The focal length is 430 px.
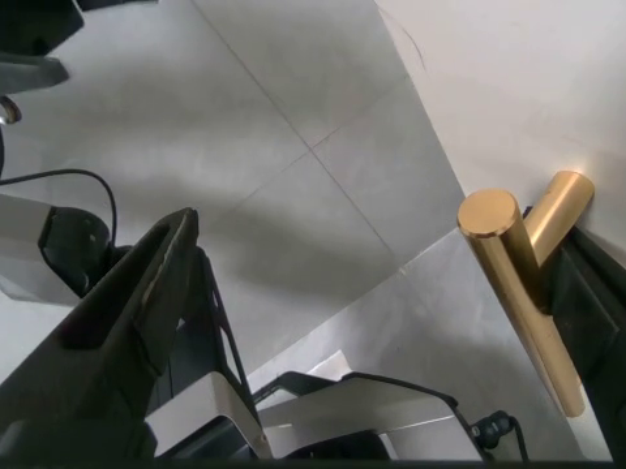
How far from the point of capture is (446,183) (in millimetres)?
762

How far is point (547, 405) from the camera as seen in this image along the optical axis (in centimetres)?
66.7

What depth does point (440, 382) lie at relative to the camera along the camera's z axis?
2.546 ft

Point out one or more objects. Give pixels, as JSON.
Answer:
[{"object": "handle", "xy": [527, 300]}]

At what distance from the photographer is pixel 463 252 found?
0.87 m
